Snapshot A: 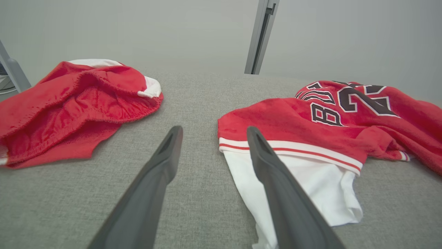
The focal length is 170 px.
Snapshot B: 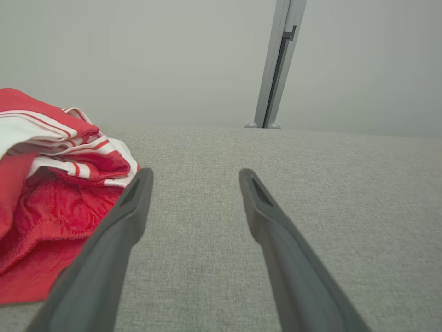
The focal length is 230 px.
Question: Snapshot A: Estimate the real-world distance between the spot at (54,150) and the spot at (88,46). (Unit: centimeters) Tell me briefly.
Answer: Looks like 65.0 cm.

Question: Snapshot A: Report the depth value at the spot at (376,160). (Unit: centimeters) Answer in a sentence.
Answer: The camera is 21.2 cm from the spot at (376,160).

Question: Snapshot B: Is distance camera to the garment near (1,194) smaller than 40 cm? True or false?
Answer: True

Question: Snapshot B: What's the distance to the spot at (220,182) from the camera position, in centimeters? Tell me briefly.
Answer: Maybe 26.4 cm.

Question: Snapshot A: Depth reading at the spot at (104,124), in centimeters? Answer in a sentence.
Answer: Its depth is about 20.2 cm.

